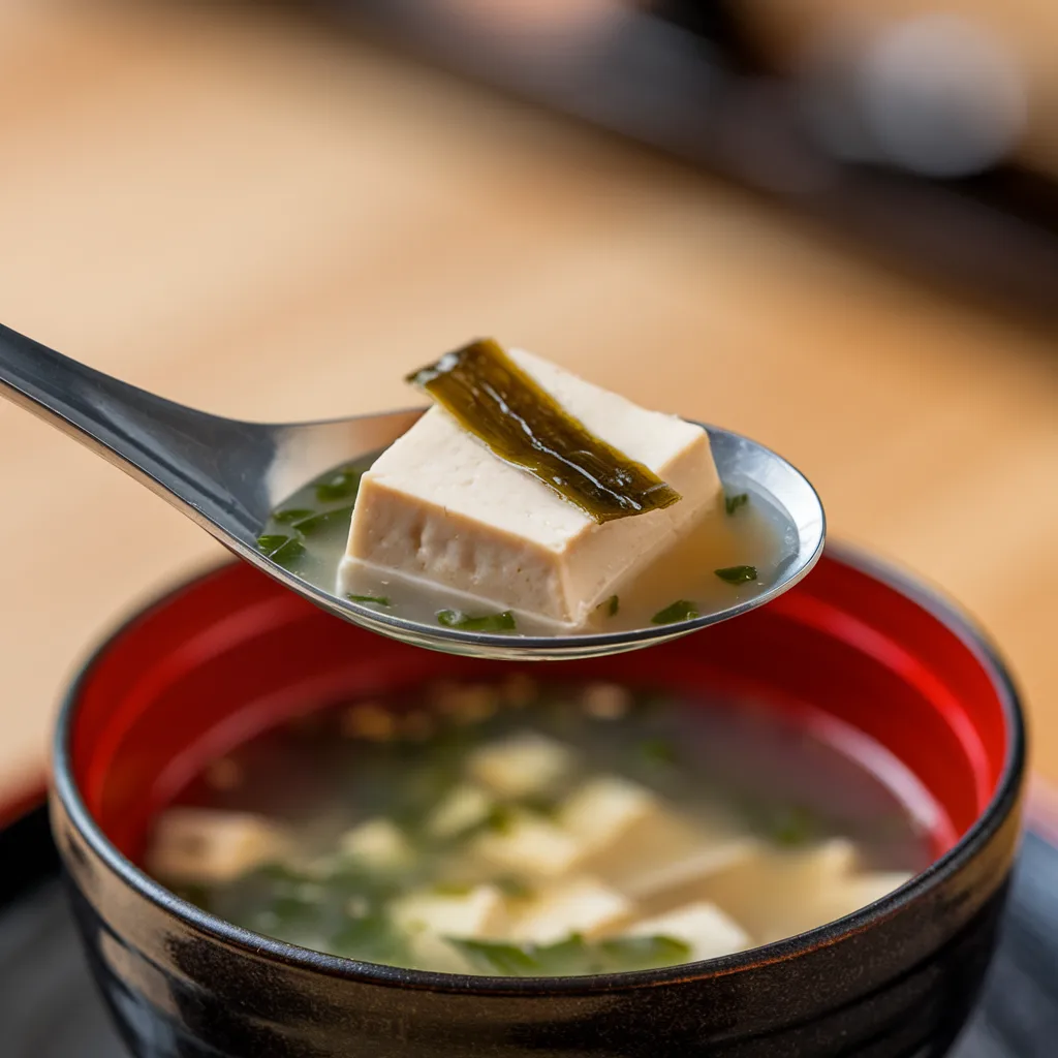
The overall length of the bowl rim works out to 3.9 in.
